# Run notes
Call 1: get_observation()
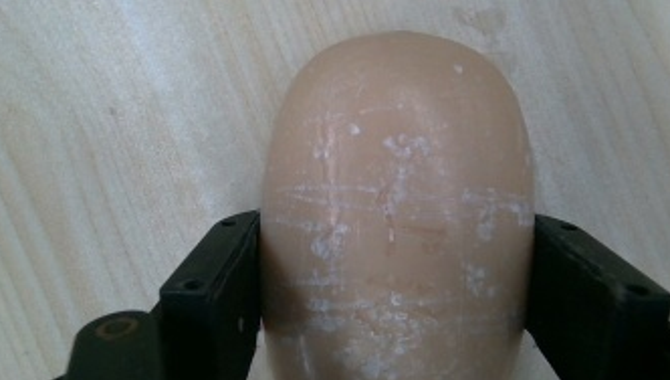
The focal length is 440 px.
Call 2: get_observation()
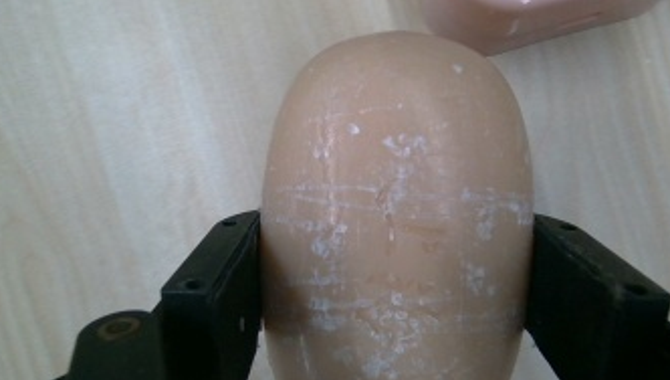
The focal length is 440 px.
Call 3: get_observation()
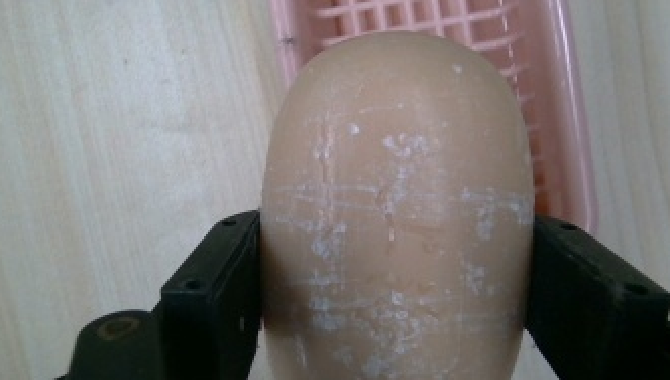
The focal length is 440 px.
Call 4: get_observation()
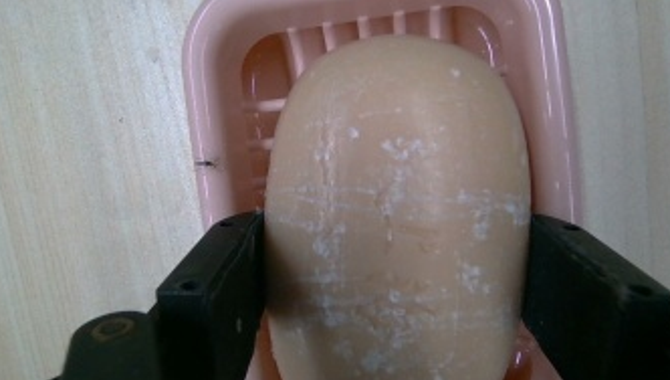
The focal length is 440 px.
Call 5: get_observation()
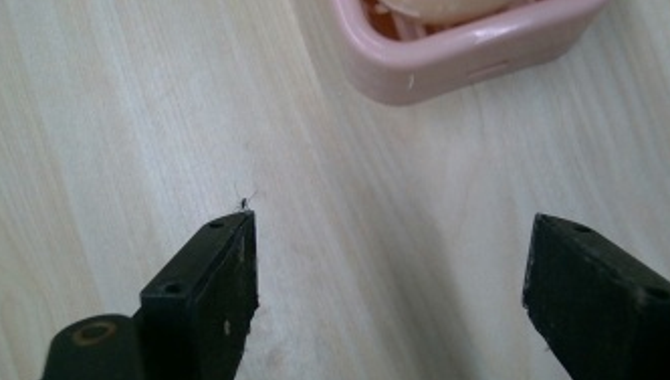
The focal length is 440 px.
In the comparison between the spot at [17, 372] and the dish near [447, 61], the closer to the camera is the dish near [447, 61].
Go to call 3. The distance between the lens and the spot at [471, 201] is 3 inches.
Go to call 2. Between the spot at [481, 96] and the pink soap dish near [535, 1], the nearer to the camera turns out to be the spot at [481, 96].
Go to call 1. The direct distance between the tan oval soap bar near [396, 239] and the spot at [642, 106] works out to 3 inches.
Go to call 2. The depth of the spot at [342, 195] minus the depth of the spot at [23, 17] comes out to -3 inches.
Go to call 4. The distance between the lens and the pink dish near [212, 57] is 4 inches.
